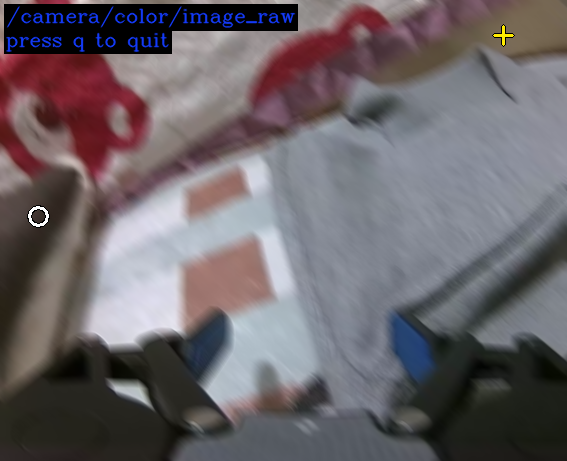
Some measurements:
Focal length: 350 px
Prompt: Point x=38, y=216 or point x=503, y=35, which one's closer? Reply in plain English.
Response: When point x=503, y=35 and point x=38, y=216 are compared by distance to the camera, the closer is point x=38, y=216.

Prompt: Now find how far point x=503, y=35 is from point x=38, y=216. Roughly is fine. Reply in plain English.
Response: The estimated distance from point x=503, y=35 to point x=38, y=216 is 600 mm.

